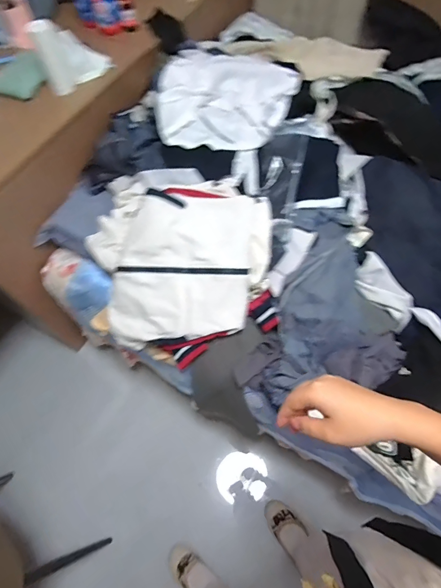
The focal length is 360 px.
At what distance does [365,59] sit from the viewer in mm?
1054

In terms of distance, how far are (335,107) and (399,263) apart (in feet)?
1.480

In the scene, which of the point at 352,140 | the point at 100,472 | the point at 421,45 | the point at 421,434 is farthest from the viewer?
the point at 100,472

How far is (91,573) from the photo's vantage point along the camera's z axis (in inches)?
52.67

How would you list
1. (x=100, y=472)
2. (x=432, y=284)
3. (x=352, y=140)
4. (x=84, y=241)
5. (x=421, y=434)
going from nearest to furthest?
1. (x=421, y=434)
2. (x=432, y=284)
3. (x=84, y=241)
4. (x=352, y=140)
5. (x=100, y=472)

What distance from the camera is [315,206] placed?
2.798 ft

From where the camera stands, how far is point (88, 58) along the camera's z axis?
102.4cm

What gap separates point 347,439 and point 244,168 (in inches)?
27.52

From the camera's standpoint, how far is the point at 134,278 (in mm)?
854

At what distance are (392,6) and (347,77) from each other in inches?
22.95

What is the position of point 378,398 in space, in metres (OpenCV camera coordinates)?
(0.160, 0.106, 0.363)

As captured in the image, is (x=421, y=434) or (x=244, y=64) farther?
(x=244, y=64)

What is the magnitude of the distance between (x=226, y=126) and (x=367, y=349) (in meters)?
0.646

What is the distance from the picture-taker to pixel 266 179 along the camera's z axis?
2.866 feet

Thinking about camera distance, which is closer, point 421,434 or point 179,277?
point 421,434

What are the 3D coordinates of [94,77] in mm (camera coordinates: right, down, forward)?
(-364, -626, 1035)

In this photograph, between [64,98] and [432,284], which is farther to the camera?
[64,98]

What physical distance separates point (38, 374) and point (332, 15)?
6.213 ft

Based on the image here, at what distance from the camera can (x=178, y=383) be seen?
3.455ft

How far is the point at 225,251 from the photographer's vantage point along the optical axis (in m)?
0.834

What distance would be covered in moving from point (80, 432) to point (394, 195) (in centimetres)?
152.9

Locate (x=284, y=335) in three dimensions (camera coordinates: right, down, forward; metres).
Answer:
(0.149, 0.097, 0.841)

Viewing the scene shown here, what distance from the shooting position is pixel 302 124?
92.3 cm
